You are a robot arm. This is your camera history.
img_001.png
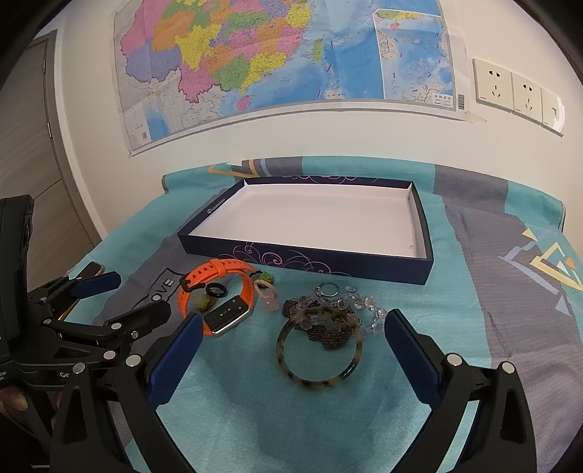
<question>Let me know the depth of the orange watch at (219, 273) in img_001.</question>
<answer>Roughly 156 mm</answer>
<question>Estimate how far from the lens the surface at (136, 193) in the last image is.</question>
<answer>Roughly 700 mm</answer>
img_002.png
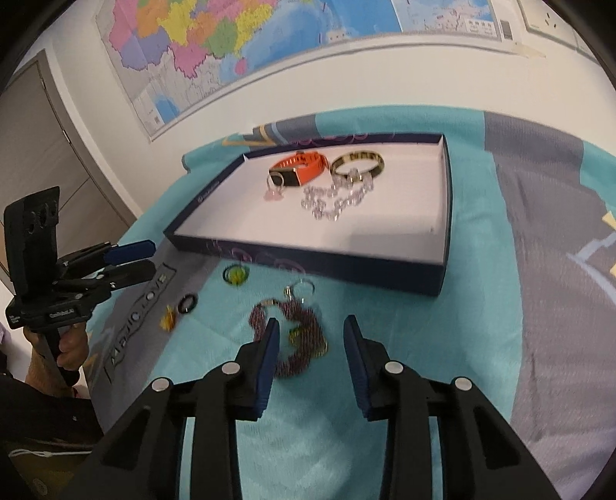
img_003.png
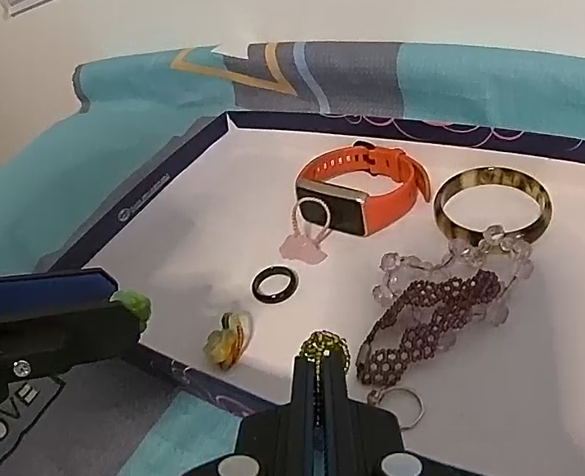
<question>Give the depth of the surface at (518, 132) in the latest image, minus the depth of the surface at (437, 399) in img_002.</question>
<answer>183 mm</answer>
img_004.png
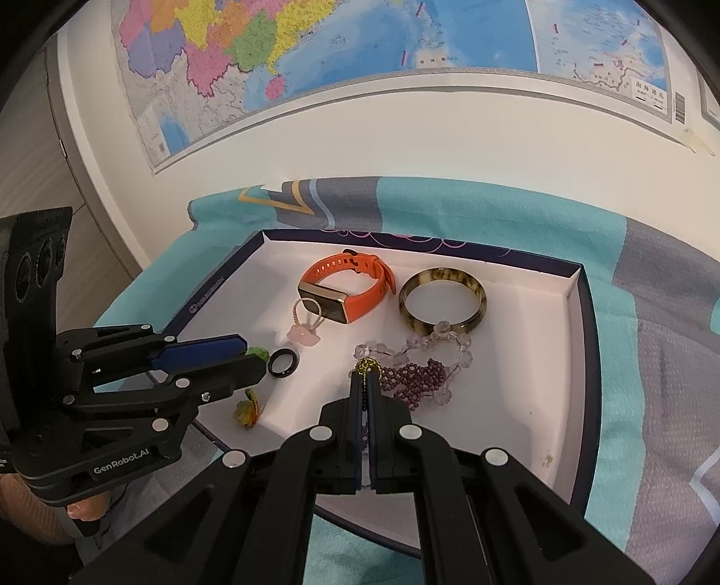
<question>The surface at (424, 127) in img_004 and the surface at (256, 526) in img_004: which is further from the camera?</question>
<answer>The surface at (424, 127) in img_004</answer>
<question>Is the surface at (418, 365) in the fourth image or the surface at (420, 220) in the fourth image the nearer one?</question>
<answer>The surface at (418, 365) in the fourth image</answer>
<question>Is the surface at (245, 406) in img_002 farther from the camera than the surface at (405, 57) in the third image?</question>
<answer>No</answer>
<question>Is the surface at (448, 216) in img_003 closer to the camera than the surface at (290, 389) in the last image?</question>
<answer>No</answer>
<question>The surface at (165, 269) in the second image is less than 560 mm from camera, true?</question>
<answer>Yes</answer>
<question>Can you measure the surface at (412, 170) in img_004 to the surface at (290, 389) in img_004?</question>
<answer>Roughly 233 mm</answer>
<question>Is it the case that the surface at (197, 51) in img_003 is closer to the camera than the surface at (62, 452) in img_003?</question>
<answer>No</answer>
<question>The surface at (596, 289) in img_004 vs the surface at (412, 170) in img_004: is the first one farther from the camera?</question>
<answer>No</answer>
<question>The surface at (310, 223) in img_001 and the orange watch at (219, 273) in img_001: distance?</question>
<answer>Roughly 165 mm</answer>
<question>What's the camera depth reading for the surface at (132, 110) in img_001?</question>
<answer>Roughly 466 mm</answer>
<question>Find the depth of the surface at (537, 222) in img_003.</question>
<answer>Roughly 218 mm</answer>
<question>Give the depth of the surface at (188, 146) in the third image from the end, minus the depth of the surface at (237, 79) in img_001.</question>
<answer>184 mm</answer>
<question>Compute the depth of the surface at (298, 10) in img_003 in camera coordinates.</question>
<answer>Roughly 380 mm</answer>
